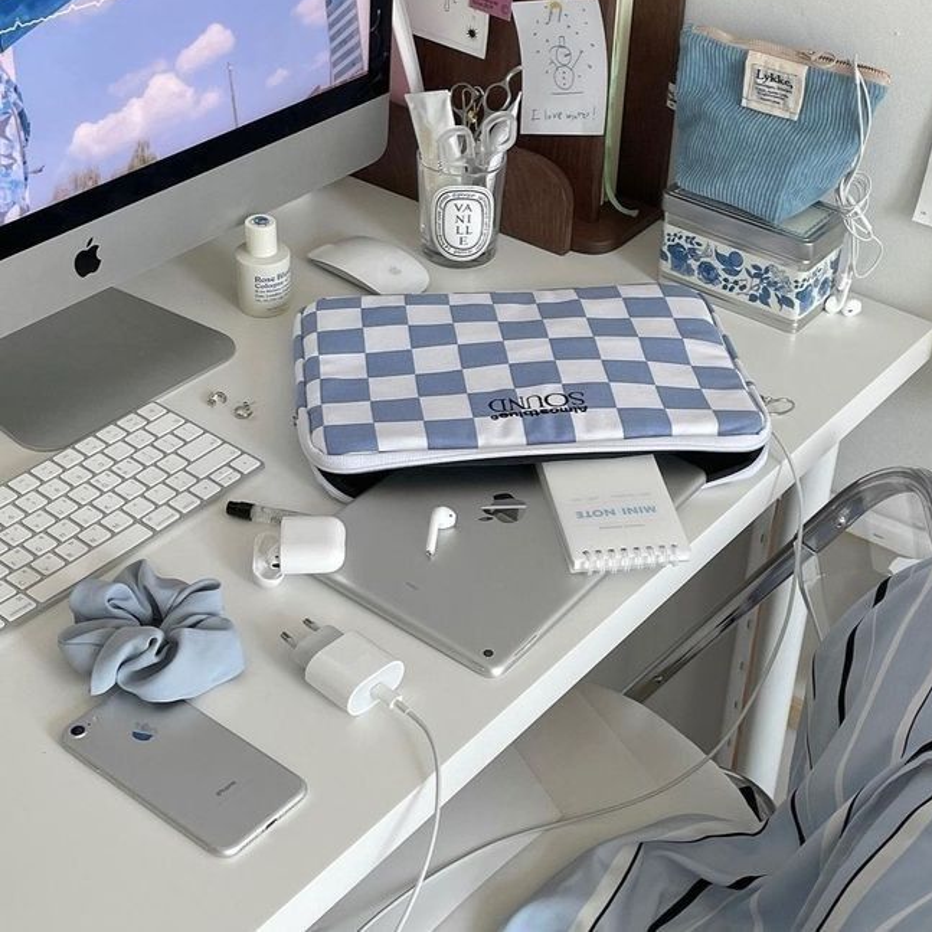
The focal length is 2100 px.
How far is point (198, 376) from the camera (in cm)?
147.1
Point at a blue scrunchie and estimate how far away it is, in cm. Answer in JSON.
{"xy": [151, 635], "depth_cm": 120.7}
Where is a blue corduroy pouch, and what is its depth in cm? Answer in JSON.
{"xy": [765, 123], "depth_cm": 154.0}
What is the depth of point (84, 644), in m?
1.21
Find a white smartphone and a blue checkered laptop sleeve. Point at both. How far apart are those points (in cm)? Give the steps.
White smartphone: at (186, 769), depth ≈ 117.6 cm
Blue checkered laptop sleeve: at (519, 379), depth ≈ 140.2 cm
Gap in the image plane ≈ 29.1 cm
Depth gap = 140.2 − 117.6 = 22.6 cm
Straight-line distance = √(gap in the image plane² + depth gap²) = √(29.1² + 22.6²) = 36.8 cm
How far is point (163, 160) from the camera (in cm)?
141.9
